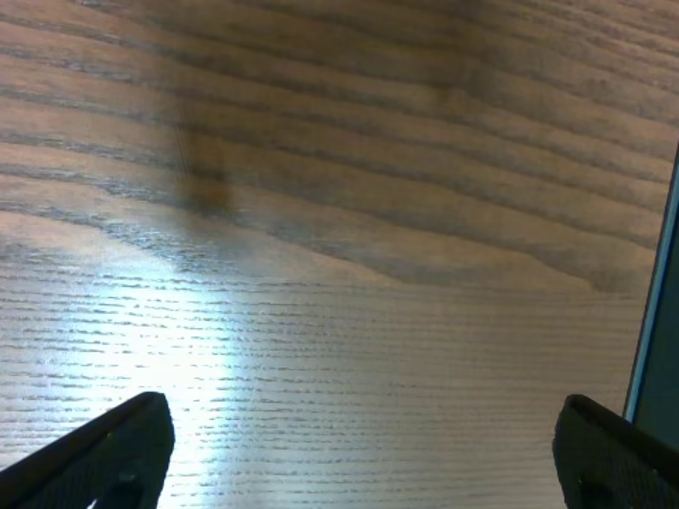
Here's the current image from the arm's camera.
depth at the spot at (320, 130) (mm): 151
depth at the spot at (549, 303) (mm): 182
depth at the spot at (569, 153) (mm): 168
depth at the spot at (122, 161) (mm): 144
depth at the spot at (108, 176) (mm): 144
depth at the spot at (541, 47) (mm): 157
